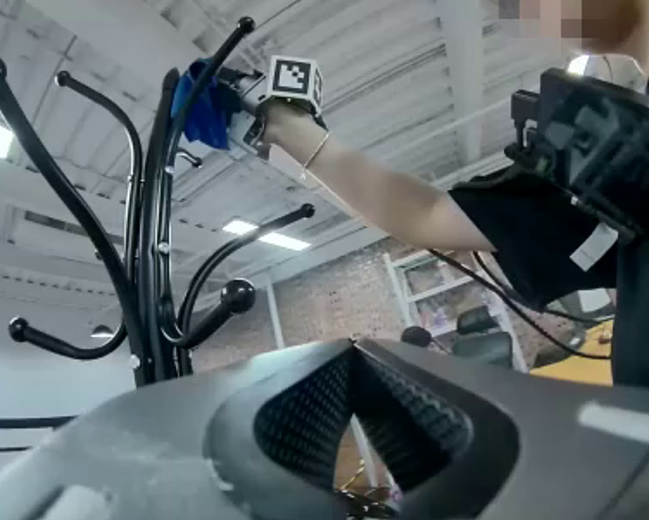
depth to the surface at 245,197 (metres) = 2.91
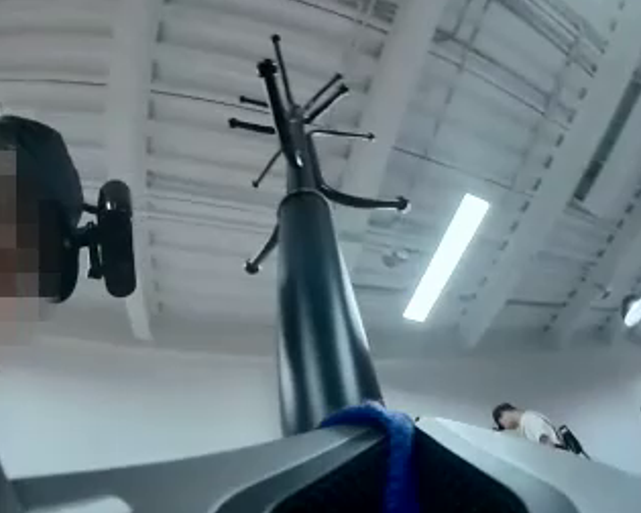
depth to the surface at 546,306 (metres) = 3.57
